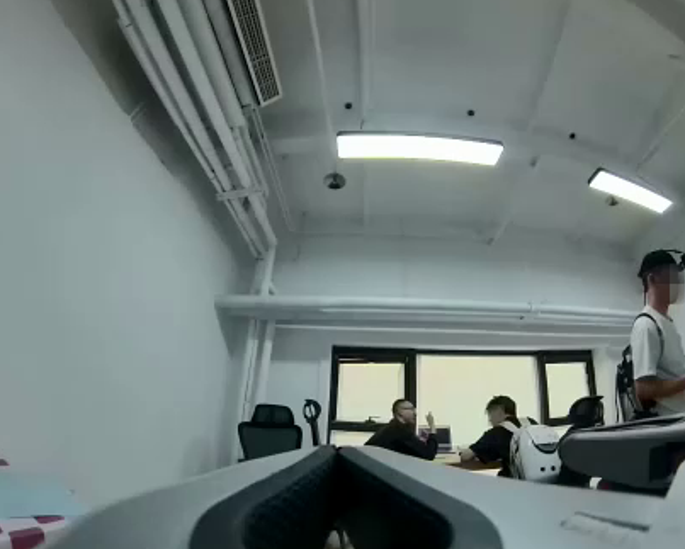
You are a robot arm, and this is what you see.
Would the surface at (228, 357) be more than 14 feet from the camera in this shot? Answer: no
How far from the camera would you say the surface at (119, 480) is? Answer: 3.0 feet
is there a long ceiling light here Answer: yes
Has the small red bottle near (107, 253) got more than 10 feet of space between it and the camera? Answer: not in view
